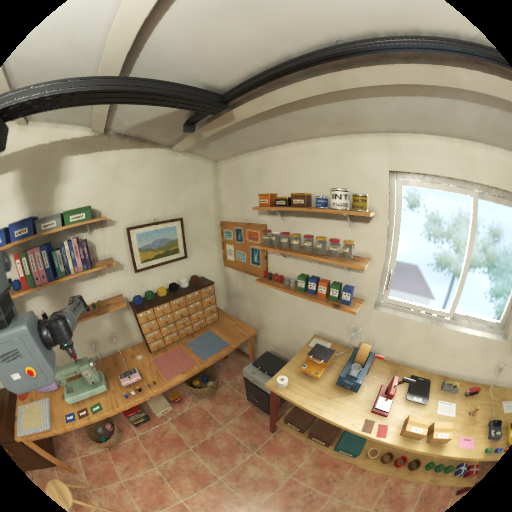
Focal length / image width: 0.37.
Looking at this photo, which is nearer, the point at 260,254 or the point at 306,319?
the point at 306,319

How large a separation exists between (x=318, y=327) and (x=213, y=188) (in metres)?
1.60

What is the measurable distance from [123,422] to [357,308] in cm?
243.5

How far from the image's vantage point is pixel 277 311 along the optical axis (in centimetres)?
166.7

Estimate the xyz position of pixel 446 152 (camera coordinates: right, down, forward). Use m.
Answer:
(0.981, -0.533, 0.524)

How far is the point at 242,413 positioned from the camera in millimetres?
1451

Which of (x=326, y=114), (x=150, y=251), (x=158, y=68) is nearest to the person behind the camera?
(x=158, y=68)

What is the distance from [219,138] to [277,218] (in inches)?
29.90

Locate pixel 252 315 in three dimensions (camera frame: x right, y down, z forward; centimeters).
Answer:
(-3.7, 62.2, 193.9)

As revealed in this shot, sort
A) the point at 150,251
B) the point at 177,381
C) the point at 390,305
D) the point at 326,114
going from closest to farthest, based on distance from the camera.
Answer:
the point at 326,114 → the point at 390,305 → the point at 177,381 → the point at 150,251

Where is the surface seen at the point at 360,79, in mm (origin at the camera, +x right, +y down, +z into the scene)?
(391, -661, 420)

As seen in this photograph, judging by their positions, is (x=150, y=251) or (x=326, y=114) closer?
(x=326, y=114)

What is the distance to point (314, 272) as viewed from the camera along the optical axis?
131.3 centimetres

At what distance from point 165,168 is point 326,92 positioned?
136.2cm

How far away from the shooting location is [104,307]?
1076mm

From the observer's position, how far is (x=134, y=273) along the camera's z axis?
137.2 centimetres

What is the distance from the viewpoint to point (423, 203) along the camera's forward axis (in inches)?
73.74

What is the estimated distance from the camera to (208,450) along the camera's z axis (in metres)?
1.02

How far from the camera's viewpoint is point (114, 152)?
3.409ft

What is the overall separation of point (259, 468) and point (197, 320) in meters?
1.50

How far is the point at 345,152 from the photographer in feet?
3.08

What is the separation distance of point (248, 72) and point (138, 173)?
1.15 m

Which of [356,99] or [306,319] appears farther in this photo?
[306,319]
